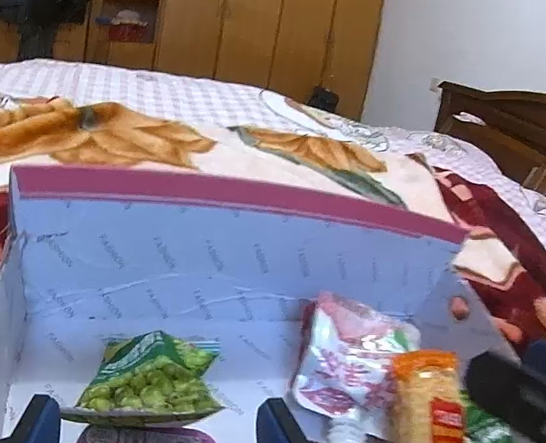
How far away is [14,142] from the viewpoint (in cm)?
41.0

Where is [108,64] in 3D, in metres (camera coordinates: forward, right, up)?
(2.633, -1.103, 1.198)

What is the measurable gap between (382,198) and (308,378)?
48.3 centimetres

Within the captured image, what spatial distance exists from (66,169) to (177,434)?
0.384 ft

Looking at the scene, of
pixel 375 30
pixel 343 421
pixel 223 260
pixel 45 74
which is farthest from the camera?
pixel 375 30

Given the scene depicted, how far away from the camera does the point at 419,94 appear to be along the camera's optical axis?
2.470 meters

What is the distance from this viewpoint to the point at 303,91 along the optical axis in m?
2.906

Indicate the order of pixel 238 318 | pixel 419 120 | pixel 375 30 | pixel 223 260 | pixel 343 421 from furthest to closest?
1. pixel 375 30
2. pixel 419 120
3. pixel 238 318
4. pixel 223 260
5. pixel 343 421

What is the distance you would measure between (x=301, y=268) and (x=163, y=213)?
87 millimetres

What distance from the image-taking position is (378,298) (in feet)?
0.877

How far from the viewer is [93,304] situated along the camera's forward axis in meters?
0.194

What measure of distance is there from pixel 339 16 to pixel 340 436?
10.145 feet

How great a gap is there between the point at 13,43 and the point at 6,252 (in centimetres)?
339.1

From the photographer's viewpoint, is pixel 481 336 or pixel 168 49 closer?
pixel 481 336

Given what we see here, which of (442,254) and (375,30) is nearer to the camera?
(442,254)

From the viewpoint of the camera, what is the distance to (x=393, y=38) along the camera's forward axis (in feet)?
8.931

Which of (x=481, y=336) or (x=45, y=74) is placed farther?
(x=45, y=74)

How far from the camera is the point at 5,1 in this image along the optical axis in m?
2.276

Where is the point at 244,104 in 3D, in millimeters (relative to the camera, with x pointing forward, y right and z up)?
(881, -51, 262)

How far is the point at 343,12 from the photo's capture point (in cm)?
273.6

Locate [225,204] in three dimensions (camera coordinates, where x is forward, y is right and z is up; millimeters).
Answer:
(190, -22, 8)

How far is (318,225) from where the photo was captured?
0.216m

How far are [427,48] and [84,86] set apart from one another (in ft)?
7.642
